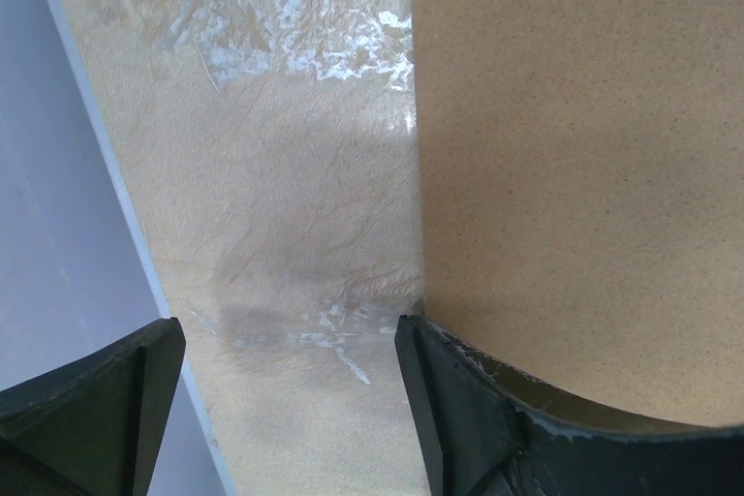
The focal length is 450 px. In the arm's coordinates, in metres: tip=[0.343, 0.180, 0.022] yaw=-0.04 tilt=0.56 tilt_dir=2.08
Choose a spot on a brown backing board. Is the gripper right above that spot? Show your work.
Brown backing board: pixel (582, 95)
Spot straight below the gripper: (308, 307)
Gap right in the picture ≈ 0.076 m
Gap up in the picture ≈ 0.074 m
Picture right, in the arm's axes = (cos(yaw), sin(yaw)) = (cos(-0.04), sin(-0.04)) = (0.999, -0.040)
Picture up, in the arm's axes = (-sin(yaw), cos(yaw)) = (0.040, 0.999)
Move = gap right * picture right + gap up * picture up = 0.076 * (0.999, -0.040) + 0.074 * (0.040, 0.999) = (0.079, 0.071) m
Target = tip + move = (0.343, 0.180) + (0.079, 0.071) = (0.422, 0.251) m
Distance to move = sqrt(0.079^2 + 0.071^2) = 0.106 m
Lined up (within 0.02 m)? 0.106 >= 0.02, so no
